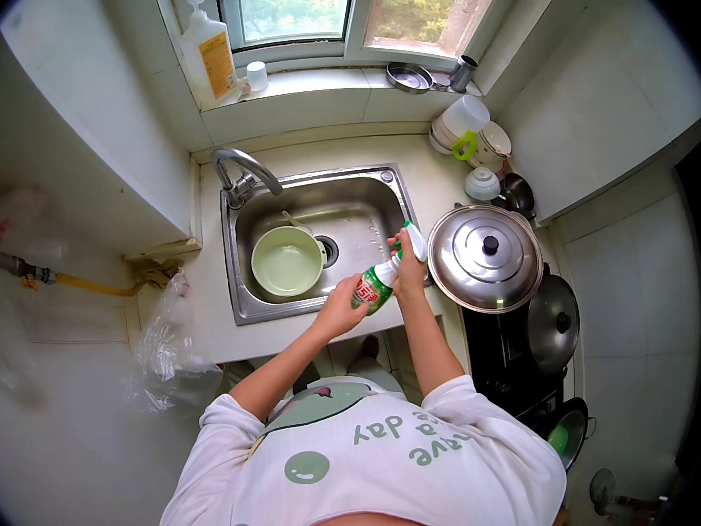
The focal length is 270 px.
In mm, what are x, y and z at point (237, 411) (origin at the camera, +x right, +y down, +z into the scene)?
(-150, 203, 302)

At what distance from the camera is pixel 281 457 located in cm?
20.9

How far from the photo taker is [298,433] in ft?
0.804

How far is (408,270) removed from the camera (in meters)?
0.457

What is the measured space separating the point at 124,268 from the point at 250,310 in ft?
1.317

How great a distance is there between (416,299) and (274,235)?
66.2 centimetres

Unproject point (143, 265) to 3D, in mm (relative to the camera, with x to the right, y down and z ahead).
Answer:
(-563, 5, 575)

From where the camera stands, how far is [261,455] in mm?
214

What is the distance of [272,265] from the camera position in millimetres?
840

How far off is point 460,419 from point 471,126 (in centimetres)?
71.3

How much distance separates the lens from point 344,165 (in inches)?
29.01

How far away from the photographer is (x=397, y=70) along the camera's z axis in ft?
2.041

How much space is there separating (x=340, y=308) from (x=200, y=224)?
48.5 cm

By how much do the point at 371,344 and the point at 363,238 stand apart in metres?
0.678

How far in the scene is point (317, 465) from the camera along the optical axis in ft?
0.639

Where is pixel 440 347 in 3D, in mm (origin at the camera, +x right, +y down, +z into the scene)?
(150, 139, 413)

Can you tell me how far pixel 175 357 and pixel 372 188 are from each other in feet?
2.193

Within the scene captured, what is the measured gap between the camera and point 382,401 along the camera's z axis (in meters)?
0.289
